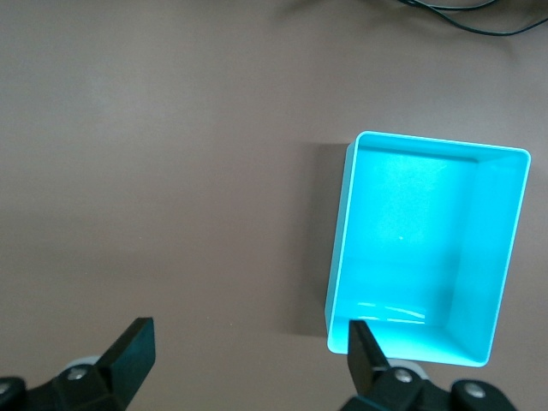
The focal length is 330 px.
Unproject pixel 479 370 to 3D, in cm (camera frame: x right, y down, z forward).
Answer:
(36.7, 29.4, 59.0)

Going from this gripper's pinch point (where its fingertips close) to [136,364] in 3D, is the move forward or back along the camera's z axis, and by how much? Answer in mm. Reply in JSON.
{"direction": "back", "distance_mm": 34}

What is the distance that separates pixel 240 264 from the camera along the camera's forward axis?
0.57m

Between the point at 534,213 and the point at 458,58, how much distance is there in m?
0.29

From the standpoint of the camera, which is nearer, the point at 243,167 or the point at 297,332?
the point at 243,167

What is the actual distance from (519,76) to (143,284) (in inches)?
28.13

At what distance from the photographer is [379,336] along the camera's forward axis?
1.738 feet

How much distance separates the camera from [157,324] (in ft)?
1.92

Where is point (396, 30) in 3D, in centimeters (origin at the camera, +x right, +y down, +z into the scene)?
(19.2, -28.0, 52.1)

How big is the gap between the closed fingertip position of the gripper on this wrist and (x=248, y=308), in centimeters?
43.5

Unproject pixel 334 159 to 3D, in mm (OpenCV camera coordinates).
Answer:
(96, -78, 547)

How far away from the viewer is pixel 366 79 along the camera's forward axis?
0.53 metres

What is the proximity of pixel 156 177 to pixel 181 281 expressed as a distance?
18.3 centimetres

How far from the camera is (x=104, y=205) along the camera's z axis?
1.834ft

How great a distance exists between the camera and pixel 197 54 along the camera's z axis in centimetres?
52.7

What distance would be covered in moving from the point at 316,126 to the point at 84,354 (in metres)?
0.58

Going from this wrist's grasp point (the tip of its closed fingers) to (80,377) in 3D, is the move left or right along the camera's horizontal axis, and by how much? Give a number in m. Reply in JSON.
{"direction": "left", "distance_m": 0.051}

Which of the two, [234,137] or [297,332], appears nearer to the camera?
[234,137]

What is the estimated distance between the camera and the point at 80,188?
0.56 metres

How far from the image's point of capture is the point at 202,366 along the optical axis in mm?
596

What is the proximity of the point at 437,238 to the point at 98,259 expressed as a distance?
1.912 feet

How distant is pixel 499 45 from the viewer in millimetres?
523

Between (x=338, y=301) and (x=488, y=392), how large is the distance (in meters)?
0.50

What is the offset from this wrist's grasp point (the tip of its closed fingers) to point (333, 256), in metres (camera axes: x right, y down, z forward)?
(0.106, 0.022, 0.385)
